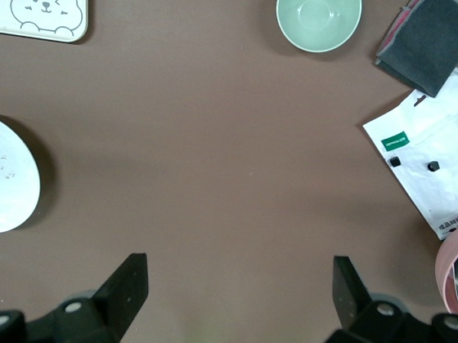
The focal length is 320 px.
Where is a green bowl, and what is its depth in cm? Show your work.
Location: (319, 3)
Endpoints: (276, 6), (361, 6)
Apparent size = 361 - 276 = 85 px
Actual size: about 12.0 cm
Distance = focal length * actual size / apparent size = 320 * 12.0 / 85 = 45.2 cm
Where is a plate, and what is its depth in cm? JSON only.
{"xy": [19, 171], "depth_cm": 56.4}
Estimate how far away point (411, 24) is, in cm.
48.1
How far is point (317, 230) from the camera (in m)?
0.584
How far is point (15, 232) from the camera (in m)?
0.607
